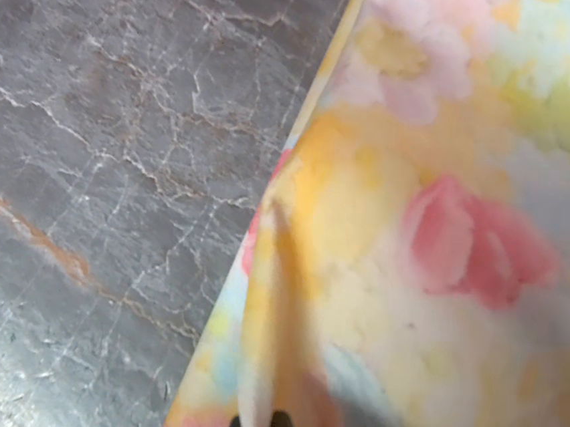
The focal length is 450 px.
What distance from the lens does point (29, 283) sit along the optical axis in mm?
124

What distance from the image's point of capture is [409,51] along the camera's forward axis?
12.5 centimetres

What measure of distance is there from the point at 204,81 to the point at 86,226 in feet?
0.18

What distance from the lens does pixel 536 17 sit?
12.5 cm

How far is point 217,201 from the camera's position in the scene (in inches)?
5.25

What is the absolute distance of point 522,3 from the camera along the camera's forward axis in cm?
12.5

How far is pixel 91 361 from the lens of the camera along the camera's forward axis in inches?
4.78

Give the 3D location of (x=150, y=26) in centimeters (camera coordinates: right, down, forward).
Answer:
(-4.5, -5.8, 14.4)

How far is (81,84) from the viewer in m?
0.14

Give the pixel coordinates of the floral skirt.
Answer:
(522,212)

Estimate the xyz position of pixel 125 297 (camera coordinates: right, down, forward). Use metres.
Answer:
(-0.046, 0.022, 0.126)

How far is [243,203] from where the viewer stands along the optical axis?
134mm

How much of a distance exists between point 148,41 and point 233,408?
0.11 meters

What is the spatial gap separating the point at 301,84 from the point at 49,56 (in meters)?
0.08

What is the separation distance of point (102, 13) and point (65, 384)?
108 millimetres
